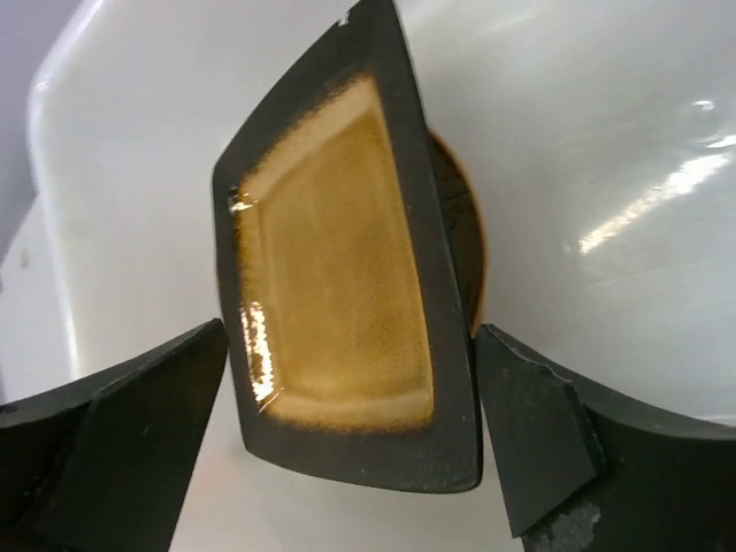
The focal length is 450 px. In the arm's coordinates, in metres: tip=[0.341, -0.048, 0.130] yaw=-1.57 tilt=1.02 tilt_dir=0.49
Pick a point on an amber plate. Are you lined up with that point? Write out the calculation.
Amber plate: pixel (335, 289)
Where the gripper would land if it went straight down: (423, 320)
Offset right in the image ≈ -0.059 m
Offset up in the image ≈ 0.010 m
Image right, in the arm's axes = (cos(yaw), sin(yaw)) = (cos(-1.57), sin(-1.57)) = (0.001, -1.000)
Image up, in the arm's axes = (-sin(yaw), cos(yaw)) = (1.000, 0.001)
Move = offset right × image right + offset up × image up = -0.059 × (0.001, -1.000) + 0.010 × (1.000, 0.001) = (0.010, 0.059) m
Goal = tip + move = (0.341, -0.048) + (0.010, 0.059) = (0.351, 0.011) m
Length of the move = √(0.010² + 0.059²) = 0.060 m
Lined up (within 0.02 m)? 0.060 ≥ 0.02, so no
